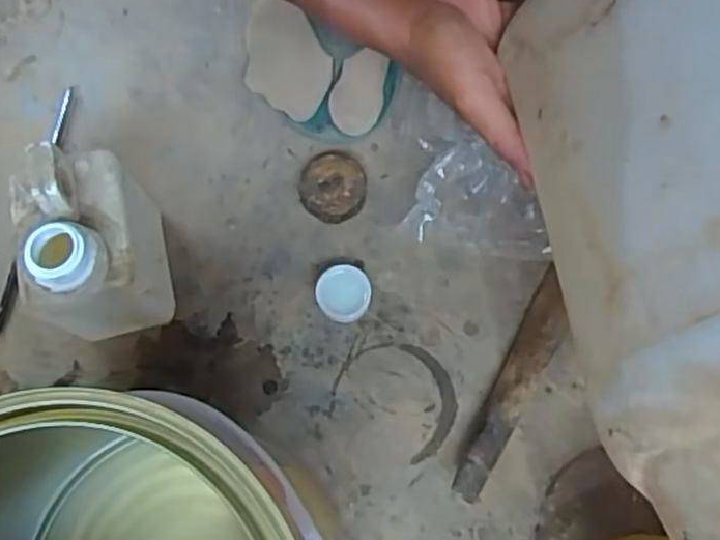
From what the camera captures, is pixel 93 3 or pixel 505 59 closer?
pixel 505 59

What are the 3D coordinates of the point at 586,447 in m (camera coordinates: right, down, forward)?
(0.138, 0.107, 0.465)

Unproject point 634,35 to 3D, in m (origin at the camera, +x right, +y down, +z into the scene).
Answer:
(0.120, -0.104, 0.323)

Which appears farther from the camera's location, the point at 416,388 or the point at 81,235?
the point at 416,388

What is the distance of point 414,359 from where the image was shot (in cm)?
48.3

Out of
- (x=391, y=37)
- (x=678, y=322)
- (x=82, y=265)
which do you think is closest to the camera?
(x=678, y=322)

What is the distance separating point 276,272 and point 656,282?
0.267m

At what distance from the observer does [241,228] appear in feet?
1.661

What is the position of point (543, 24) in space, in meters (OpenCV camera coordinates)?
(0.094, -0.128, 0.380)

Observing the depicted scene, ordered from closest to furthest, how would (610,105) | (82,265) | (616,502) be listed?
(610,105) < (82,265) < (616,502)

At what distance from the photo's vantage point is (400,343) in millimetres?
485

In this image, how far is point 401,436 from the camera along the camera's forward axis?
1.535 feet

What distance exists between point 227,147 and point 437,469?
0.856 ft

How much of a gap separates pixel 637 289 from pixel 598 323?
0.083ft

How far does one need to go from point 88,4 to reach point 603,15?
39.7 centimetres

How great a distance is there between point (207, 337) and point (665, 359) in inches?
11.62

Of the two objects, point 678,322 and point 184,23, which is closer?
point 678,322

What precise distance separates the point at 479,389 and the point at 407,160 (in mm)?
159

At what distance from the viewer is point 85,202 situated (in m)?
0.396

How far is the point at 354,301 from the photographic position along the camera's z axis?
0.476 meters

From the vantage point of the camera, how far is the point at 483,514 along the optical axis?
1.495ft

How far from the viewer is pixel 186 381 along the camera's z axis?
1.558ft

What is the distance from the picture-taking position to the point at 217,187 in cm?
51.6
